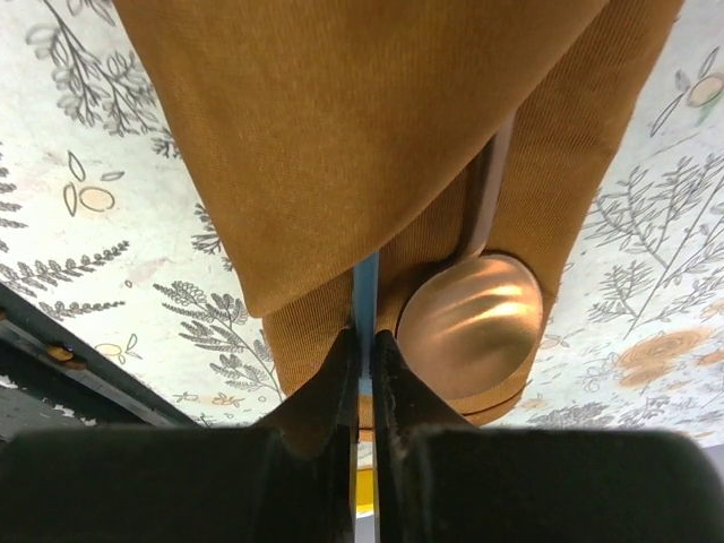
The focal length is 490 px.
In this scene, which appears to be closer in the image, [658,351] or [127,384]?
[127,384]

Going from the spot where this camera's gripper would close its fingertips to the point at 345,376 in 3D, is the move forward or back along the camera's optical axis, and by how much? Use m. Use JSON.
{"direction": "back", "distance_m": 0.047}

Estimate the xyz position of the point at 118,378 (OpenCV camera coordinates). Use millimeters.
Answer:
(-104, 46, 209)

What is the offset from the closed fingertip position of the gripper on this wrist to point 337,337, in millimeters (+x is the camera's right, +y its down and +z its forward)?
(-8, -2, -18)

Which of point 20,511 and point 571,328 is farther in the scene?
point 571,328

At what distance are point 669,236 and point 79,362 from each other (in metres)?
0.226

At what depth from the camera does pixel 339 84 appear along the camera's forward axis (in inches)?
2.64

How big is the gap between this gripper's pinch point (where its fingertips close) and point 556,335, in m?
0.106

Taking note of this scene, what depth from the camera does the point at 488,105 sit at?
2.83 inches

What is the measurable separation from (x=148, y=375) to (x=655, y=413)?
365 millimetres

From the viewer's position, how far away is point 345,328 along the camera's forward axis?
0.462 ft

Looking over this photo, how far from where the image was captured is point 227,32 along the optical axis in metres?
0.066

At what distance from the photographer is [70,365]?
0.199 meters

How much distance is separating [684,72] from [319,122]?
8.6 centimetres

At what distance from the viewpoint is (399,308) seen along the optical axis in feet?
0.443

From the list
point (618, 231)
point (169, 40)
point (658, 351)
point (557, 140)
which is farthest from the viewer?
point (658, 351)

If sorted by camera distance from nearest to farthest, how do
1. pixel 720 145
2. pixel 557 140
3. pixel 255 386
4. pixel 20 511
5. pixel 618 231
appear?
pixel 20 511 → pixel 557 140 → pixel 720 145 → pixel 618 231 → pixel 255 386

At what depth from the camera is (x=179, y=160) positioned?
0.341 ft

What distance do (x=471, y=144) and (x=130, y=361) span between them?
0.147 m

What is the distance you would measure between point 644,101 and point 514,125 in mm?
38

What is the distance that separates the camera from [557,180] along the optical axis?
11.2 centimetres

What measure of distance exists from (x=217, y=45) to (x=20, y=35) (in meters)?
0.038

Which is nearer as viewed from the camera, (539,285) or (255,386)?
(539,285)

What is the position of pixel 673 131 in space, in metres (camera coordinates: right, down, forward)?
(0.077, -0.035, 0.119)

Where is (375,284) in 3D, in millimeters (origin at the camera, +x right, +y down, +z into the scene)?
(3, 3, 119)

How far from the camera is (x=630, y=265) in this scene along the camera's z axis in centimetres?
17.2

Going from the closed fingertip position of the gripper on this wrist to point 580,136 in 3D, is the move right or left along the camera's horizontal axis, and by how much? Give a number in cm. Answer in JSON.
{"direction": "right", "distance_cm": 4.5}
